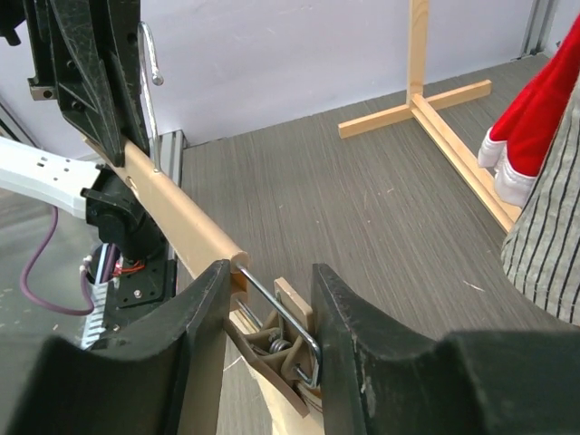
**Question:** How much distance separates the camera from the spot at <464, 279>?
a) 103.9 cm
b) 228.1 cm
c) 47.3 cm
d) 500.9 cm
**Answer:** c) 47.3 cm

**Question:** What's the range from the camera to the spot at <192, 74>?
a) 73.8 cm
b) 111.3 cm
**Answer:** a) 73.8 cm

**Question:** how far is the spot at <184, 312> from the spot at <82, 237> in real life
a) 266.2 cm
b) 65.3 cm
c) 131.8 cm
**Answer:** b) 65.3 cm

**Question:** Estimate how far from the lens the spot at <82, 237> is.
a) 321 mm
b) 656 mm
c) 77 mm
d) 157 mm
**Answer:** b) 656 mm

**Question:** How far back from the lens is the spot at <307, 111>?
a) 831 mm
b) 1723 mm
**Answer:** a) 831 mm

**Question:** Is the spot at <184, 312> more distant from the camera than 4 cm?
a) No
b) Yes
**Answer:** b) Yes

